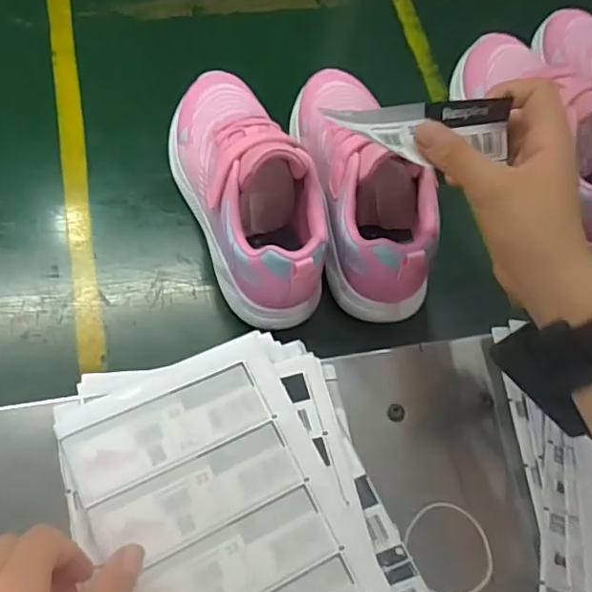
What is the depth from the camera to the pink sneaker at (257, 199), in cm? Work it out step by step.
Opposite edges: (202, 73), (304, 320)
True size across the view ≈ 20.6 cm
Apparent size = √((304 − 202)² + (320 − 73)²) = 267 px
Focal length ≈ 560 px
Depth = focal length × true size ÷ apparent size = 560 × 20.6 ÷ 267 = 43.2 cm
